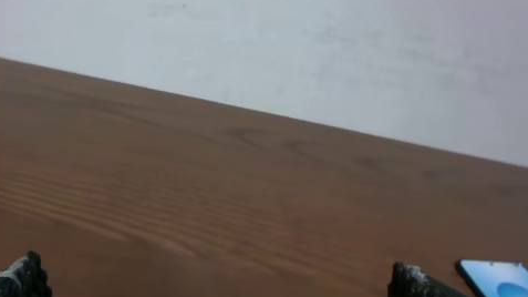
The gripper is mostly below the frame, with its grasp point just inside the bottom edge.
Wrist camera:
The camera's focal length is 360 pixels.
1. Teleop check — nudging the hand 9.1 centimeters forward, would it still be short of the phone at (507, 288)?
yes
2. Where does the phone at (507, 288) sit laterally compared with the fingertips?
27.2 centimeters right
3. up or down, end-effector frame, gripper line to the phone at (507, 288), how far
18.8 centimeters down
